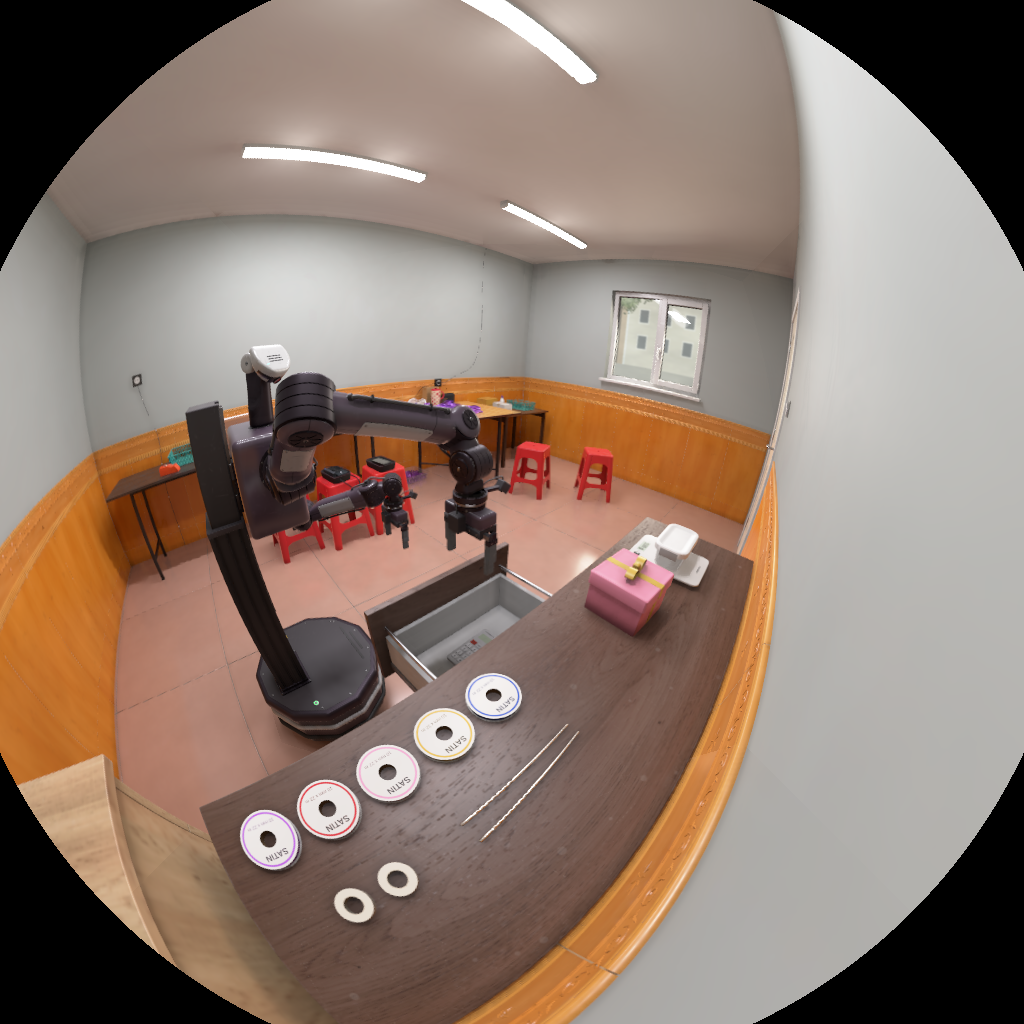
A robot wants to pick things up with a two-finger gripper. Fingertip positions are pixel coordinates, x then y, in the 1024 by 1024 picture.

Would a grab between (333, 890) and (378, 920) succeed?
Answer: Yes

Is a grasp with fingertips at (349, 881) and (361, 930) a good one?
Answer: Yes

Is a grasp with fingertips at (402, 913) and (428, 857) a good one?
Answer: No

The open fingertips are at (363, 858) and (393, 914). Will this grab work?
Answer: No

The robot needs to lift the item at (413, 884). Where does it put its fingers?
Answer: [[395, 902], [402, 855]]

